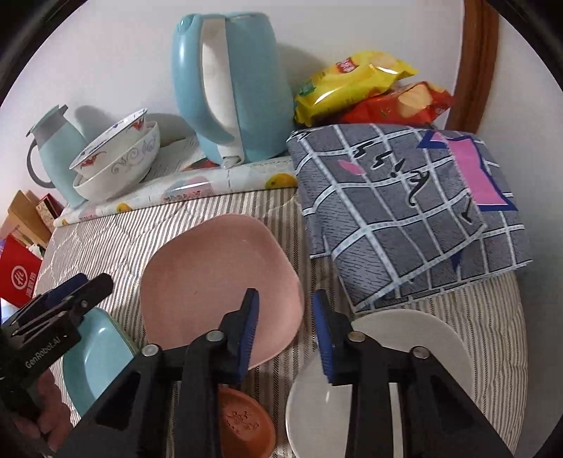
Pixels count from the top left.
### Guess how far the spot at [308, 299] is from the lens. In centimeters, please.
18 cm

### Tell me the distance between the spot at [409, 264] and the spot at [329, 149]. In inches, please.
5 in

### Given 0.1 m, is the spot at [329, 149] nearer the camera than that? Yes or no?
no

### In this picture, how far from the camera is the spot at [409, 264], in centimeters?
13 cm

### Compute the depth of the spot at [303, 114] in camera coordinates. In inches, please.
10 in

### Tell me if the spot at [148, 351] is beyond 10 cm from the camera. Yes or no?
no

